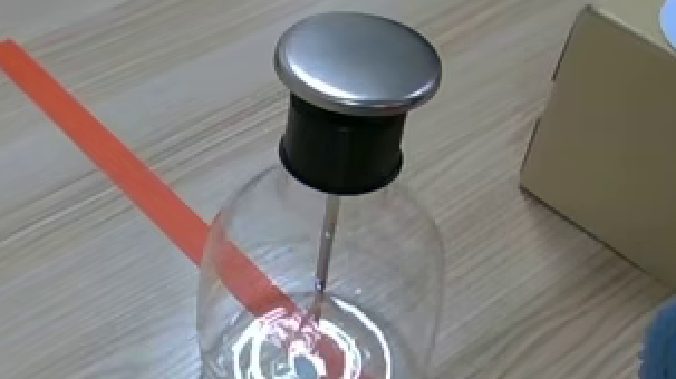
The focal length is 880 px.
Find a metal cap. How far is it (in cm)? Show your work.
Pixel: (346, 63)
Edges: (275, 63), (440, 63)
Apparent size = 440 - 275 = 165 px
Real size ≈ 4.8 cm
Depth = focal length × real size / apparent size = 880 × 4.8 / 165 = 25.6 cm
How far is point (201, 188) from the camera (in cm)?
44.4
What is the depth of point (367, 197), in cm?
28.6
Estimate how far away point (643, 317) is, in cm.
38.9
